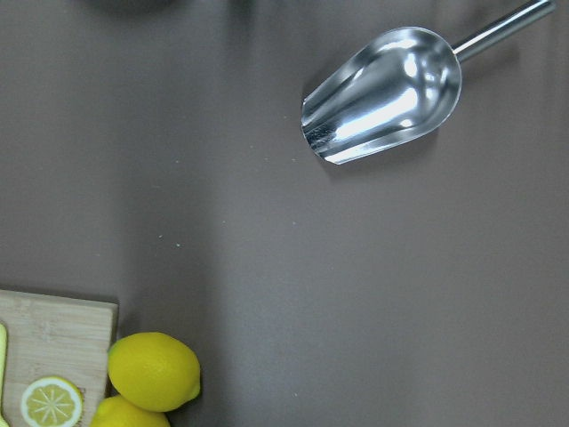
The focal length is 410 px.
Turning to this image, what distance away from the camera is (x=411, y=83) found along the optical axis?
382mm

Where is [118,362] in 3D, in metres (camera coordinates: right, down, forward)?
(-0.150, 0.135, 0.369)

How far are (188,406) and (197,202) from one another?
21.2 cm

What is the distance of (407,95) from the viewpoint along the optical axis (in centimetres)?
38.2

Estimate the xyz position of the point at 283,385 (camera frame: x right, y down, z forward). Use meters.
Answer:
(-0.003, 0.180, 0.427)

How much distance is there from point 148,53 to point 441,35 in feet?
0.940

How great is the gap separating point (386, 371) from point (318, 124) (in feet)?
0.863

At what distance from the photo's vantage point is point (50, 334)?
401 millimetres

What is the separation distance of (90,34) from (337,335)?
0.385 meters

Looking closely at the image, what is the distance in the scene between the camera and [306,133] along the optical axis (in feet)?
1.306

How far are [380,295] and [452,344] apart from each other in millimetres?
93

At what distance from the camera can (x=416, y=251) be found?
0.421 m

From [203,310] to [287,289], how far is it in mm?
89

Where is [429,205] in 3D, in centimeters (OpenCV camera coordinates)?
(14.6, -0.7, 41.8)

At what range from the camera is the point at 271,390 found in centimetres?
42.7

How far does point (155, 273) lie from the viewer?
414 millimetres

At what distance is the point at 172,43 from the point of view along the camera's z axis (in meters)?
0.397

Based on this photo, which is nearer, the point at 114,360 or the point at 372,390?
the point at 114,360

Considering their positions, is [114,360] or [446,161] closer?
[114,360]

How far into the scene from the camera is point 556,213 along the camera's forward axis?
42.2 cm
